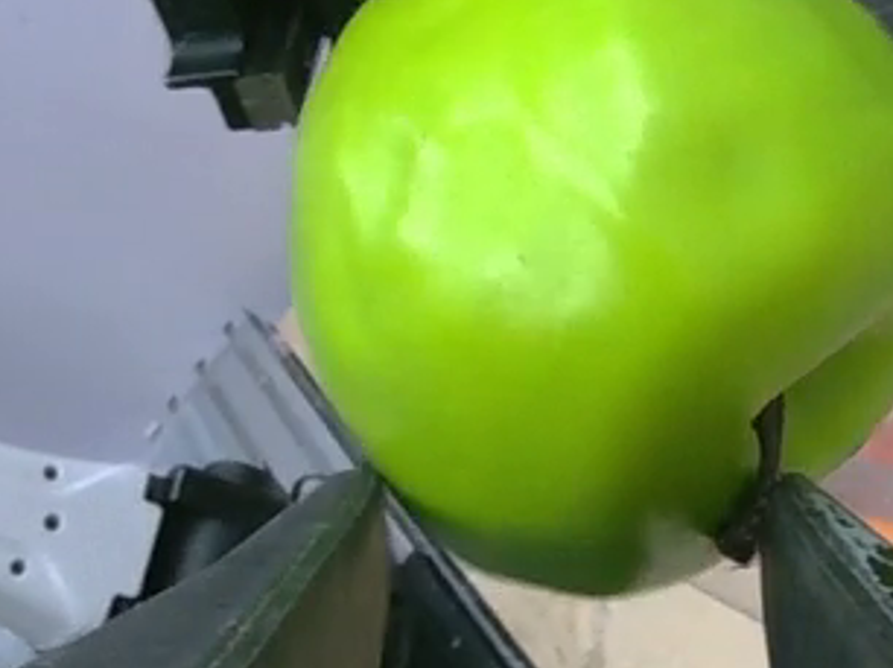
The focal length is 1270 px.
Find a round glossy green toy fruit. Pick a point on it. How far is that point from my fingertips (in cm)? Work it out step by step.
Where the fingertips would meet: pixel (574, 495), depth: about 14.6 cm
Round glossy green toy fruit: pixel (628, 226), depth: about 11.7 cm
Ahead = object depth - fingertip depth = 11.7 - 14.6 = -2.9 cm
Right of the fingertips: about 0.5 cm
Down from the fingertips: about -3.2 cm
Distance = sqrt(ahead^2 + right^2 + down^2) = sqrt((-2.9)^2 + 0.5^2 + (-3.2)^2) = 4.3 cm
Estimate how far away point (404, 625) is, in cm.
56.9
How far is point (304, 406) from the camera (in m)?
0.72
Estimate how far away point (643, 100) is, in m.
0.12
